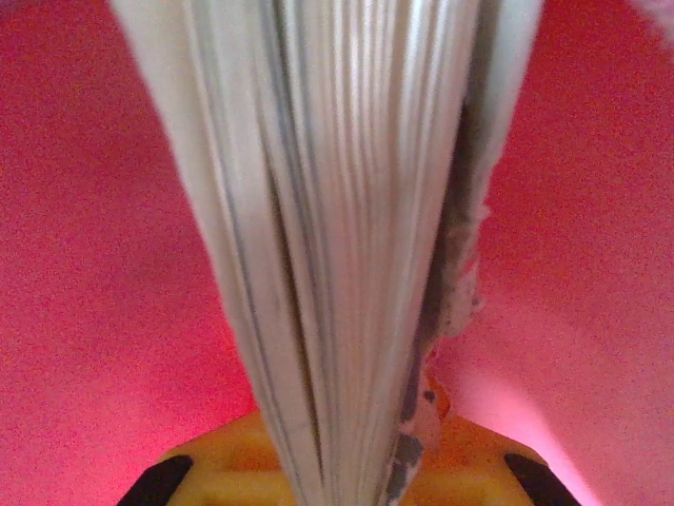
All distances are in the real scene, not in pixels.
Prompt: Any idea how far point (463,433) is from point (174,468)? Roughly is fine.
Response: Approximately 0.05 metres.

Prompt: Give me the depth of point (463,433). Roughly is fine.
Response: 0.07 metres or so.

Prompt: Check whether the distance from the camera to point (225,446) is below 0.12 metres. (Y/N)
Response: Y.

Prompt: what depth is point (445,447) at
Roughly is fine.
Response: Somewhere near 0.07 metres.

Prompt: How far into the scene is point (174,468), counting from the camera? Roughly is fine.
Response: About 0.06 metres.

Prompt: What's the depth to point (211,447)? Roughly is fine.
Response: Looks like 0.07 metres.

